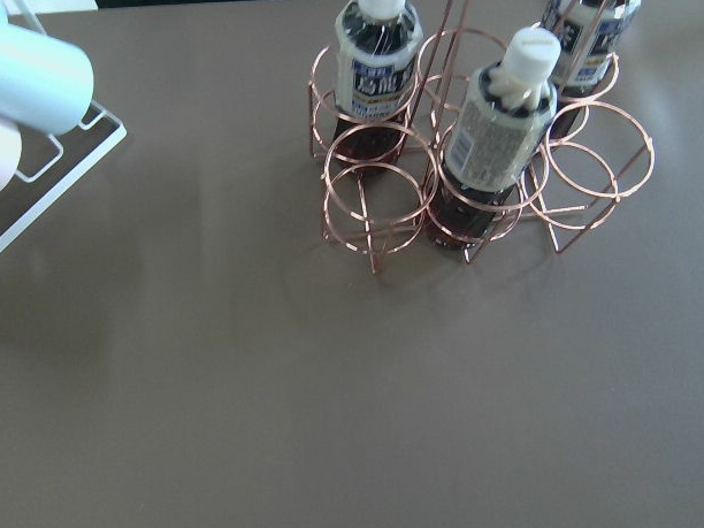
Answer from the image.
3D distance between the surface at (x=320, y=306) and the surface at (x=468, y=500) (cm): 20.2
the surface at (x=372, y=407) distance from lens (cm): 45.1
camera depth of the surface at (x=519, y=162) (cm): 37.8
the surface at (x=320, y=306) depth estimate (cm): 48.2
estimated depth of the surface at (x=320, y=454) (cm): 43.5
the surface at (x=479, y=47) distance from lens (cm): 60.4
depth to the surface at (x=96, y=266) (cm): 48.3
